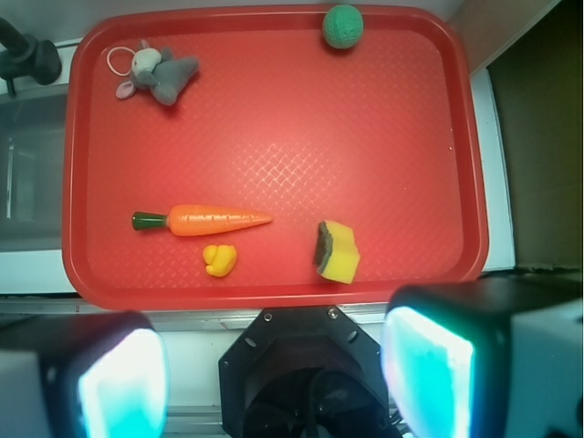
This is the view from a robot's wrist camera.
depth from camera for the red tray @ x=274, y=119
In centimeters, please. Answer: The red tray @ x=274, y=119 sits about 30.3 cm away.
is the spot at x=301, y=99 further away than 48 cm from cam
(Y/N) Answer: N
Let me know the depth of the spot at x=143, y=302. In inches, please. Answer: The spot at x=143, y=302 sits about 10.8 in away.
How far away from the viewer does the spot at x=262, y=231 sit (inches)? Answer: Looks like 11.5 in.
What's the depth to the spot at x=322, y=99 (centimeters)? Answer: Approximately 30.7 cm.
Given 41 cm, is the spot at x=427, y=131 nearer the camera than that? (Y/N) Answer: Y
